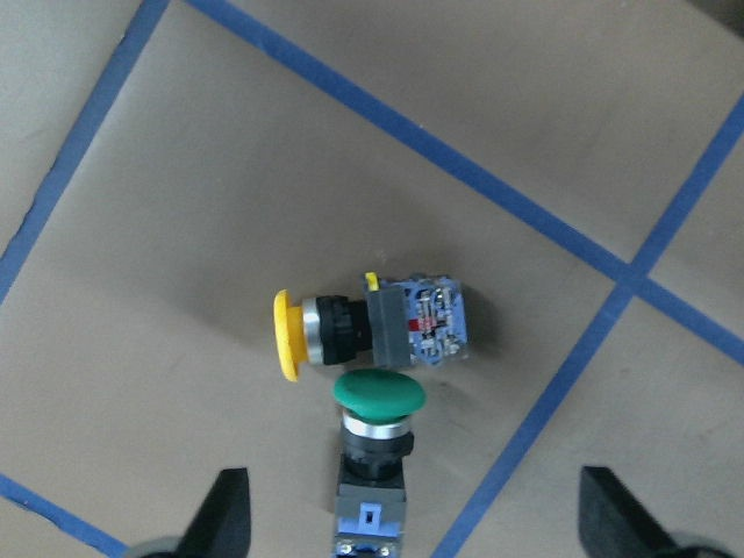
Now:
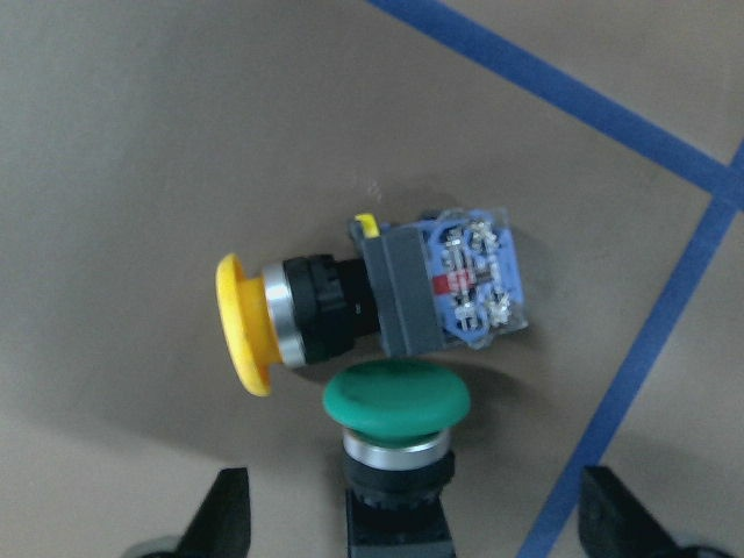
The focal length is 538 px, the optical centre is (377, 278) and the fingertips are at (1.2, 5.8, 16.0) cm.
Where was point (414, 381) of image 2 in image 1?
[391, 384]
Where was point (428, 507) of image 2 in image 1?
[392, 466]
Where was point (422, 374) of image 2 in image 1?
[397, 380]
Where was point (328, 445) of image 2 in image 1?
[332, 422]
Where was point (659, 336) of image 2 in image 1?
[571, 376]
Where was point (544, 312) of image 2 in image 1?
[487, 350]
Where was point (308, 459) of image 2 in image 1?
[318, 430]
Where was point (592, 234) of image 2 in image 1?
[527, 301]
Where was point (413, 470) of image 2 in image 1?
[384, 439]
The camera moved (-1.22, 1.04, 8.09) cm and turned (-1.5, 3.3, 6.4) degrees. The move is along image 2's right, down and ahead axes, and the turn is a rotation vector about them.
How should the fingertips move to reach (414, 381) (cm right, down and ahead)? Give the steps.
Same point in image 1: (391, 384)
Lens distortion: small
With the camera's turn undone = (391, 384) rotated by (1.5, -3.3, -6.4) degrees = (371, 369)
Parallax in x = 371 - 414 = -43 px
Pixels from centre = 371 - 377 = -6 px
Depth = (focal length * move right - pixels from centre * move ahead) / parallax = (538 * (-1.22) - (-6) * 8.09) / (-43) = (-656.36 - (-48.54)) / (-43) = -607.82 / (-43) = 14.1 cm
Right of the camera = (x - centre x) * depth / focal length = (414 - 377) * 14.1 / 538 = 1.0 cm
Down from the camera = (y - centre y) * depth / focal length = (381 - 278) * 14.1 / 538 = 2.7 cm
From the fingertips = (right, down, depth) - fingertips = (1.0, 2.7, 14.1) - (1.2, 5.8, 16.0) = (-0.2, -3.1, -1.9) cm
Between the fingers? no
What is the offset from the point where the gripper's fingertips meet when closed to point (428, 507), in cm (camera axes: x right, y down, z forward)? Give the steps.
Same point in image 1: (392, 466)
Lens distortion: small
With the camera's turn undone = (392, 466) rotated by (1.5, -3.3, -6.4) degrees = (381, 449)
Parallax in y = 449 - 507 = -58 px
Pixels from centre = 449 - 278 = 171 px
Depth = (focal length * move down - pixels from centre * move ahead) / parallax = (538 * 1.04 - 171 * 8.09) / (-58) = (559.52 - 1383.39) / (-58) = -823.87 / (-58) = 14.2 cm
Right of the camera = (x - centre x) * depth / focal length = (428 - 377) * 14.2 / 538 = 1.3 cm
Down from the camera = (y - centre y) * depth / focal length = (507 - 278) * 14.2 / 538 = 6.0 cm
From the fingertips = (right, down, depth) - fingertips = (1.3, 6.0, 14.2) - (1.2, 5.8, 16.0) = (0.1, 0.2, -1.8) cm
Between the fingers? yes
